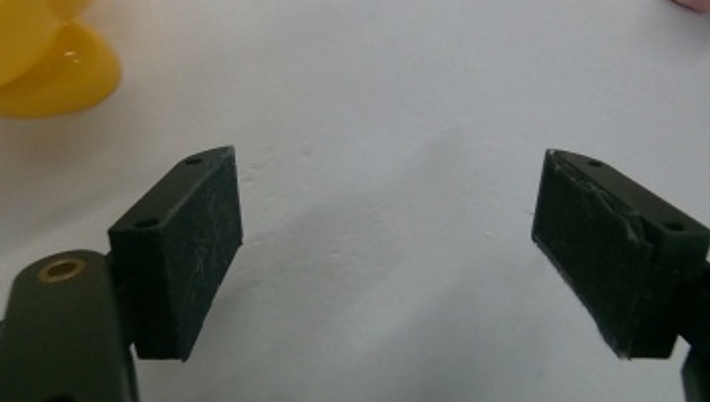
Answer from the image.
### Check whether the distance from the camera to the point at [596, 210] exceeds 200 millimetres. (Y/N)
N

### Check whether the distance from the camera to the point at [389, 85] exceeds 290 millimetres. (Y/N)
N

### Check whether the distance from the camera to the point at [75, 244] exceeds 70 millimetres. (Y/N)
Y

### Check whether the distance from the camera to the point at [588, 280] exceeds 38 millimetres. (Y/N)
Y

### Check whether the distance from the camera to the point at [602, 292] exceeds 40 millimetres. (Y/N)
Y

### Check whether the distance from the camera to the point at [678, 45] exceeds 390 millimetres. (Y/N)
N

